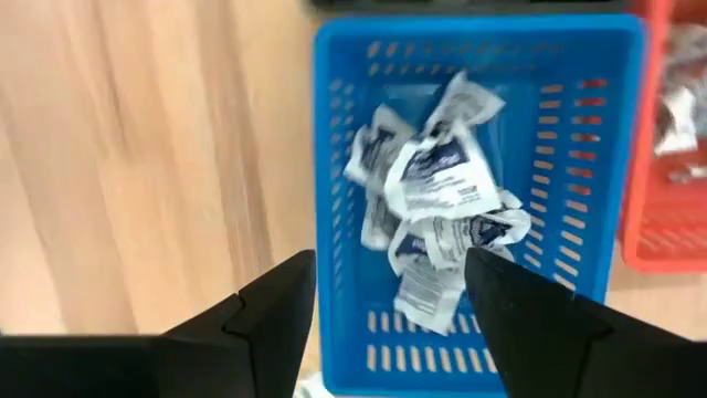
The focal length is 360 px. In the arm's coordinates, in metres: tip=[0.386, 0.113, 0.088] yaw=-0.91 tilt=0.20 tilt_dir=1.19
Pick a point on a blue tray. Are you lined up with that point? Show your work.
Blue tray: pixel (338, 165)
Where the gripper would land: (391, 213)
Error right in the image ≈ -0.022 m
Error up in the image ≈ 0.025 m
Image right, in the arm's axes = (cos(yaw), sin(yaw)) = (cos(-0.91), sin(-0.91)) = (0.614, -0.790)
Image up, in the arm's axes = (-sin(yaw), cos(yaw)) = (0.790, 0.614)
Move = error right × image right + error up × image up = -0.022 × (0.614, -0.790) + 0.025 × (0.790, 0.614) = (0.006, 0.033) m
New position = tip + move = (0.386, 0.113) + (0.006, 0.033) = (0.392, 0.146) m
Distance to move = √(0.006² + 0.033²) = 0.034 m
Lined up (within 0.02 m)? 0.034 ≥ 0.02, so no
